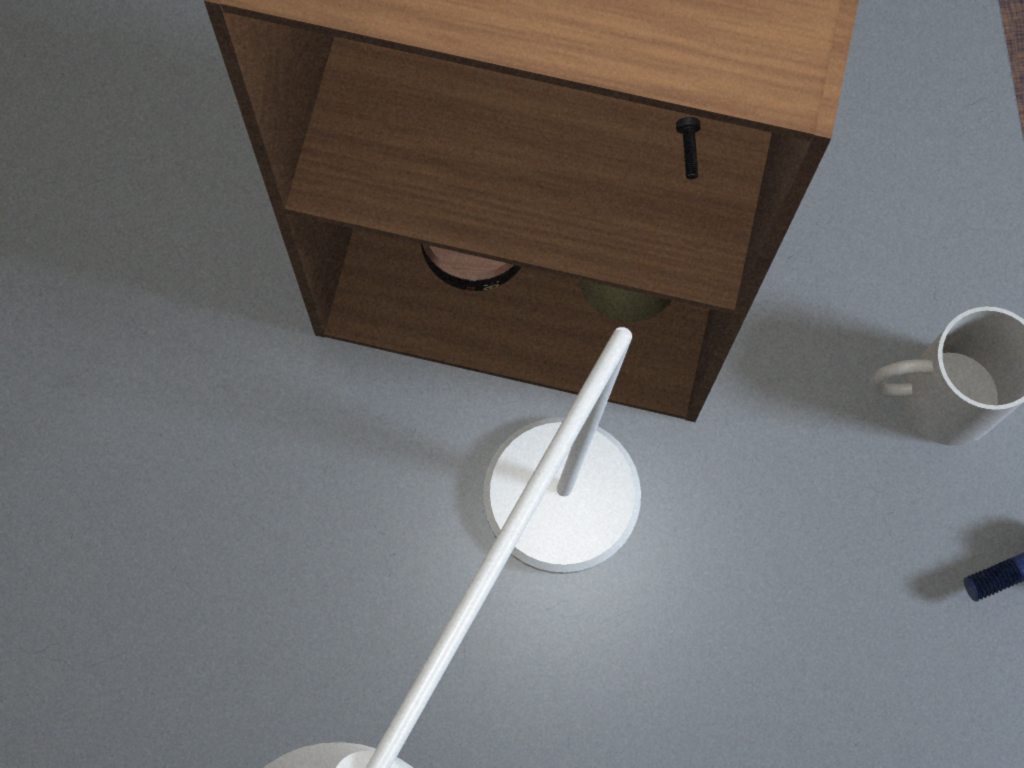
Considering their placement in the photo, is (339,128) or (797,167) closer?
(797,167)

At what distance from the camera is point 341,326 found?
1311mm

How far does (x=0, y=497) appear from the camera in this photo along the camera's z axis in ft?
4.201

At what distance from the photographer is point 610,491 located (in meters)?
1.270

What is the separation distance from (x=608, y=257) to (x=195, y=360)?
403mm

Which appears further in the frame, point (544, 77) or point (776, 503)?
point (776, 503)

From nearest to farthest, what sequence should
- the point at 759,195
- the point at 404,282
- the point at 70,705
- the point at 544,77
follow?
1. the point at 544,77
2. the point at 759,195
3. the point at 70,705
4. the point at 404,282

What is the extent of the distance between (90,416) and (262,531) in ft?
0.525

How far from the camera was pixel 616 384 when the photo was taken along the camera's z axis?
1.302 m

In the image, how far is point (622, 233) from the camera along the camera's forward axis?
105.4cm

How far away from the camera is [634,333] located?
1.313m

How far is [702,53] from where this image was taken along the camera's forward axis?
2.617ft

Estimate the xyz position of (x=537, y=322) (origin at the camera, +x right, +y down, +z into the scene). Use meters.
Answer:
(0.020, -0.047, 1.314)

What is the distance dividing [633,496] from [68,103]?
548 millimetres

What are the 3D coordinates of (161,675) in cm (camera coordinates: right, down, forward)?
(-25.5, 21.2, 124.7)

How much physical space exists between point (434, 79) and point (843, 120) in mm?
429

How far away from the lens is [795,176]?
0.836 metres

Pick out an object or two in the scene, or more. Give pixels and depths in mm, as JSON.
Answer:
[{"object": "bolt", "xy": [689, 144], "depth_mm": 1059}]
